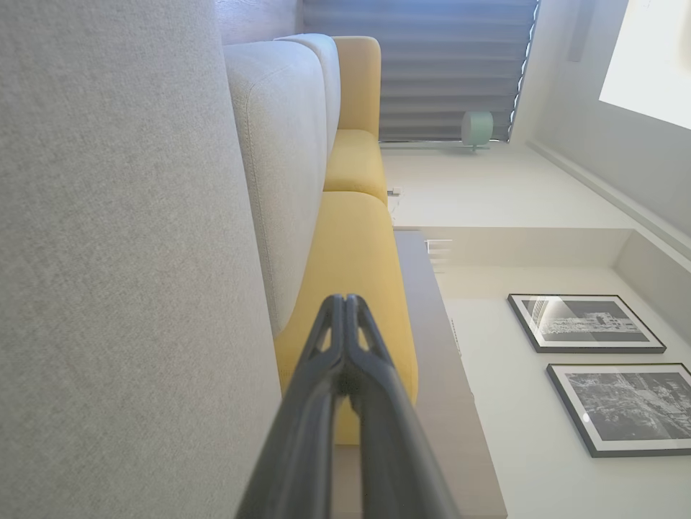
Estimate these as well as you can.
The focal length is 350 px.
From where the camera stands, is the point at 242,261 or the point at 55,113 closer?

the point at 55,113

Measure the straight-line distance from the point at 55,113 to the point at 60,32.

approx. 3.6 cm

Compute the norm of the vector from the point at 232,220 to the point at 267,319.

approx. 20.8 cm

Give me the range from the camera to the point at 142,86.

approx. 20.7 cm

